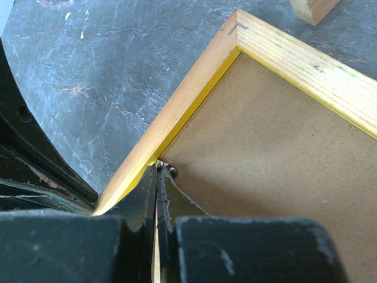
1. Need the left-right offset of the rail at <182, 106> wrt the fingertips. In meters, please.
right: 0.014 meters
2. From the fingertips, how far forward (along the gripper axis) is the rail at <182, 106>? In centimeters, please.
2.6 centimeters
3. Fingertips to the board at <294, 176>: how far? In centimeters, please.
7.2 centimeters
